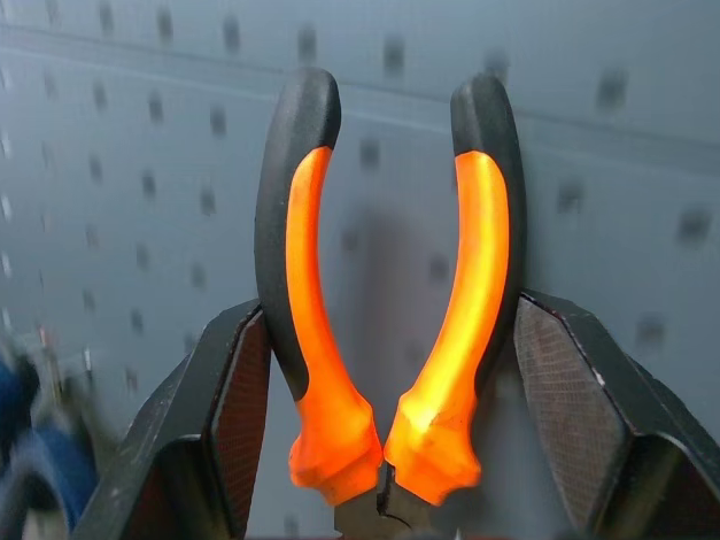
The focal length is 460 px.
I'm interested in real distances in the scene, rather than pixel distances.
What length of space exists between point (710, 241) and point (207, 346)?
9.5 centimetres

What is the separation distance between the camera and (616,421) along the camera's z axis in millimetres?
64

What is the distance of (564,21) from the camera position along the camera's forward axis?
0.295ft

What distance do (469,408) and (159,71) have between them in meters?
0.127

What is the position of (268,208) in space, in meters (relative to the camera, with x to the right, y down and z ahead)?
(-0.017, -0.011, 0.085)

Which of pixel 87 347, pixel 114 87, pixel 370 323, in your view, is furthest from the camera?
pixel 87 347

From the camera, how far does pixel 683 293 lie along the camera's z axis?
3.50 inches

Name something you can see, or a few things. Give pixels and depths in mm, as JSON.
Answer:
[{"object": "pliers", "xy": [465, 303], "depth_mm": 89}]

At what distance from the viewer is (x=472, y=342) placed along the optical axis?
88 millimetres

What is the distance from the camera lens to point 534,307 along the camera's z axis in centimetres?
8.9

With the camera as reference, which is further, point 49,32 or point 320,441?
point 49,32

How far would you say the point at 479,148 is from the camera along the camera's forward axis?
0.087 meters

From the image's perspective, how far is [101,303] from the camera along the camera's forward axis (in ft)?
0.527

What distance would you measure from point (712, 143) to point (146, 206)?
0.478 ft

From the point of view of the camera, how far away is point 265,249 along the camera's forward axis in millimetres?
85

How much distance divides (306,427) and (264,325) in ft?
0.072

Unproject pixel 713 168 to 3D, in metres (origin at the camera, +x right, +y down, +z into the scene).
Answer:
(0.066, -0.019, 0.085)
